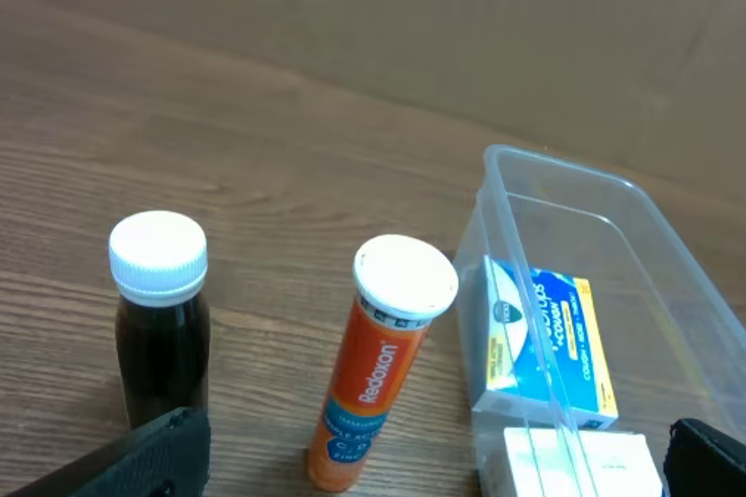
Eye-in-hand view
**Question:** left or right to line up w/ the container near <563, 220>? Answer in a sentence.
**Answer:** Relative to the end effector, the container near <563, 220> falls on the right.

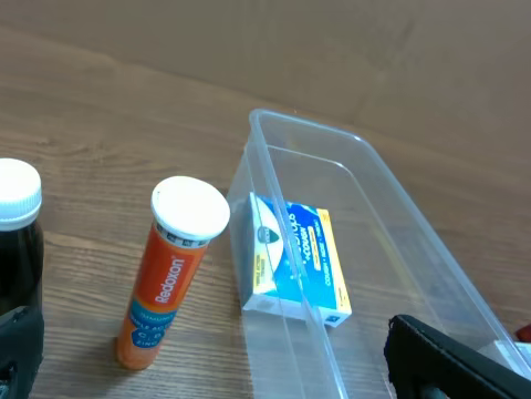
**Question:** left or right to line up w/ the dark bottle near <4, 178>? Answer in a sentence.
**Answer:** Relative to the end effector, the dark bottle near <4, 178> falls on the left.

